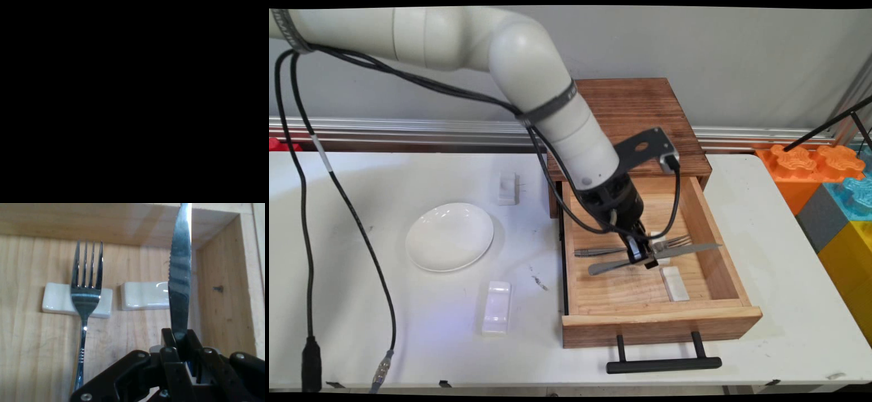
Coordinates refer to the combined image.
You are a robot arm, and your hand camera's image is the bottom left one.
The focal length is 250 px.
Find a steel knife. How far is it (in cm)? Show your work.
Location: (180, 282)
Opposite edges: (169, 273), (191, 274)
Size in the image = sqrt((191 - 169)**2 + (274 - 273)**2) = 22 px
Actual size ~ 1.4 cm
Distance from the camera = focal length * actual size / size in the image = 250 * 1.4 / 22 = 15.9 cm
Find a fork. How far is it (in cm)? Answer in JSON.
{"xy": [85, 298], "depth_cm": 27.1}
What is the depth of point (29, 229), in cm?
28.5
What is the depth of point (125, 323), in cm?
29.4
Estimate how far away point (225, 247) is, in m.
0.278
